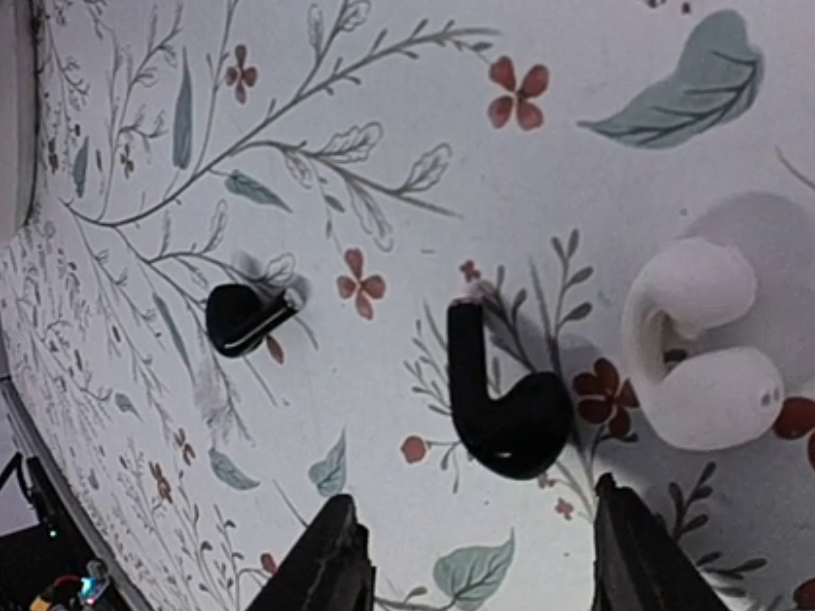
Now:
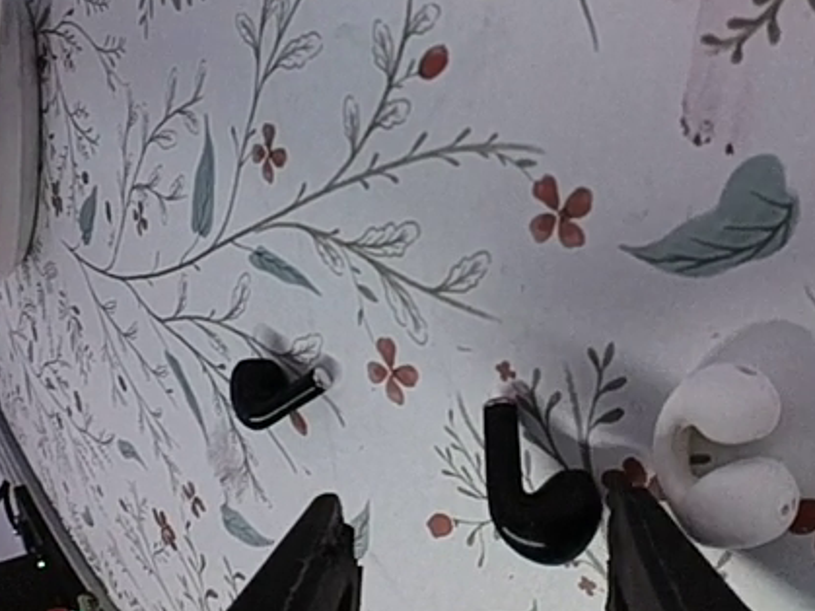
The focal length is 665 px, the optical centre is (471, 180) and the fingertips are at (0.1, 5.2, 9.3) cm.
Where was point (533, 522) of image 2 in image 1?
[501, 429]
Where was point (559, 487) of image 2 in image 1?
[526, 391]
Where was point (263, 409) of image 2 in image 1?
[237, 334]
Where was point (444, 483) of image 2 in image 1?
[415, 401]
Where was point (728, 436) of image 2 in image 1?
[701, 320]
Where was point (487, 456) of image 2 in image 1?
[451, 362]
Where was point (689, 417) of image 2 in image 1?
[658, 301]
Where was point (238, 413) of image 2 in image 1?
[215, 342]
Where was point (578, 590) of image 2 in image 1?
[555, 514]
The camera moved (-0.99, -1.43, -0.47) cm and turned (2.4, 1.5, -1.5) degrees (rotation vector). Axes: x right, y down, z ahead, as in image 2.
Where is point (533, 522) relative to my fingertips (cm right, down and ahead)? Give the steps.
Same point in image 1: (501, 429)
Lens distortion: too large to triangulate
Depth by eye ≈ 10.1 cm
Right of the camera ≈ 1.1 cm
Down from the camera ≈ 5.7 cm
From the fingertips = (right, down, depth) - fingertips = (1.1, 5.7, 10.1) - (0.1, 5.2, 9.3) = (1.0, 0.5, 0.8) cm
Between the fingers? yes
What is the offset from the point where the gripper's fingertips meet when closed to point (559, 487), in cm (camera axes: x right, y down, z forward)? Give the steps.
Same point in image 1: (526, 391)
Lens distortion: too large to triangulate
Depth by eye ≈ 10.4 cm
Right of the camera ≈ 1.5 cm
Down from the camera ≈ 5.2 cm
From the fingertips = (right, down, depth) - fingertips = (1.5, 5.2, 10.4) - (0.1, 5.2, 9.3) = (1.4, 0.0, 1.1) cm
Between the fingers? maybe
